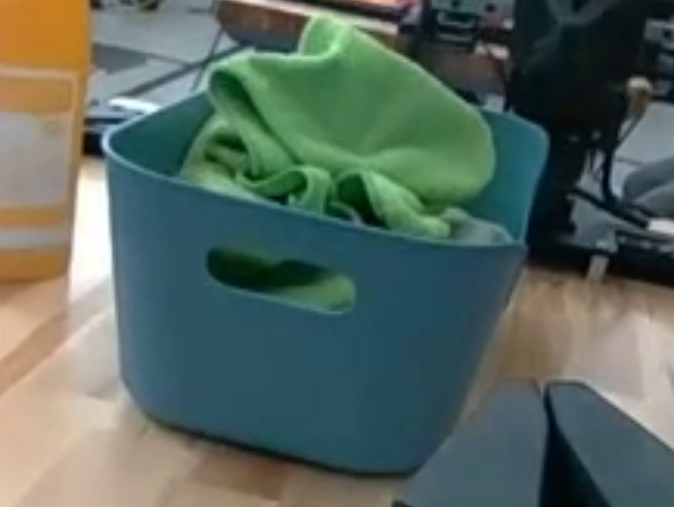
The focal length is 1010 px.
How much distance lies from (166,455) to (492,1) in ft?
1.07

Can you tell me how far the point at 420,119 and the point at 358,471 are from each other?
180mm

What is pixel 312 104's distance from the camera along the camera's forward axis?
488 millimetres

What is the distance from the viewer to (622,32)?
21.44 inches

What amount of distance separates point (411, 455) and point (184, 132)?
19.7cm

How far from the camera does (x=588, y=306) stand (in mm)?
678

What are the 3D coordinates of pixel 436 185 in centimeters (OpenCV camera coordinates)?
(5.1, -3.4, 50.6)

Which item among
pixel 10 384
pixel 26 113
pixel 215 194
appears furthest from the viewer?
pixel 26 113

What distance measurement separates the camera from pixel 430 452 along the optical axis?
439mm

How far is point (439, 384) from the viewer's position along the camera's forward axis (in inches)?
16.42

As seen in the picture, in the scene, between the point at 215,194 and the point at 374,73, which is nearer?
the point at 215,194

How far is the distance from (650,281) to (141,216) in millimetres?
461

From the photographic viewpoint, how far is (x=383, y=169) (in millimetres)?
488

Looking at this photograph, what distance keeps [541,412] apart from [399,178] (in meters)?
0.40

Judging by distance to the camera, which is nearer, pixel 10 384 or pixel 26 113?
pixel 10 384

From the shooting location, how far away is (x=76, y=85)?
55.4 centimetres

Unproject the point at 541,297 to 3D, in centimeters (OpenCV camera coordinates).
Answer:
(14.2, 3.0, 68.4)

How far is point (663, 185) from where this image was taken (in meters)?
2.39

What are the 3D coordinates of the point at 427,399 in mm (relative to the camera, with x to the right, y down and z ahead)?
(39, 61, 420)

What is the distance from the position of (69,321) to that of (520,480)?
19.30 inches

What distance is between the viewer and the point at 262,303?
1.335 ft

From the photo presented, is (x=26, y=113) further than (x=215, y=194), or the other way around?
(x=26, y=113)

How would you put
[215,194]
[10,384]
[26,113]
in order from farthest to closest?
[26,113], [10,384], [215,194]
